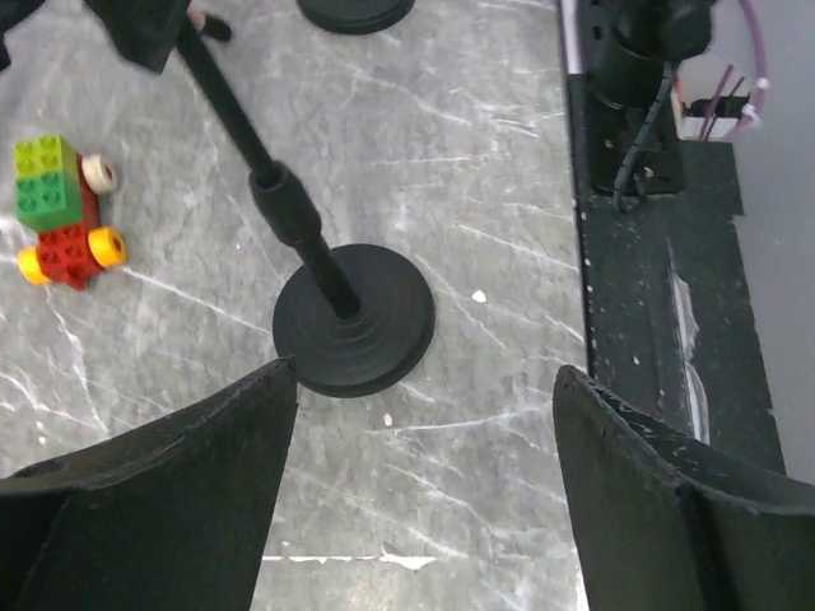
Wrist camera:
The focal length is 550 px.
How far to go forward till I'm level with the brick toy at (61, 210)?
0.200 m

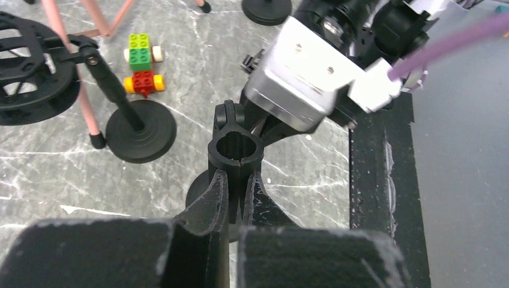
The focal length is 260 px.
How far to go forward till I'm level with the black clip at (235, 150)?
0.015 m

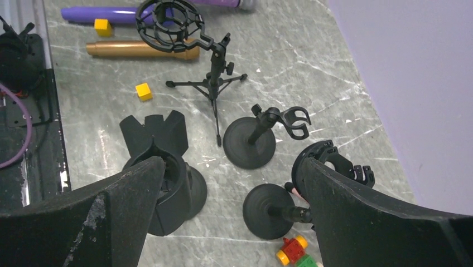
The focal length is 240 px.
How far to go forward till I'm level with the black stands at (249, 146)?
0.227 m

